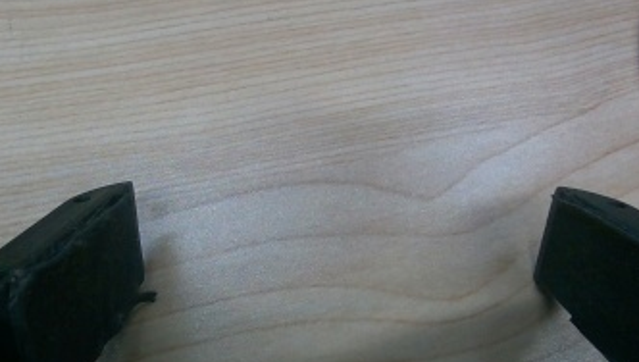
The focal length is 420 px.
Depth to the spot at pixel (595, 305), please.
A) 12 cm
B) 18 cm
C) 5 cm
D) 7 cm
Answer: D)
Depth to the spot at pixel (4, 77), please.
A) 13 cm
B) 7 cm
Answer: A)
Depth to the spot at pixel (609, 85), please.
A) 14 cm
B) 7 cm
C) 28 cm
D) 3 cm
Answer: A)
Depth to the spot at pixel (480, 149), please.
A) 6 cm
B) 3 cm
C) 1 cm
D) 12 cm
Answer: D)
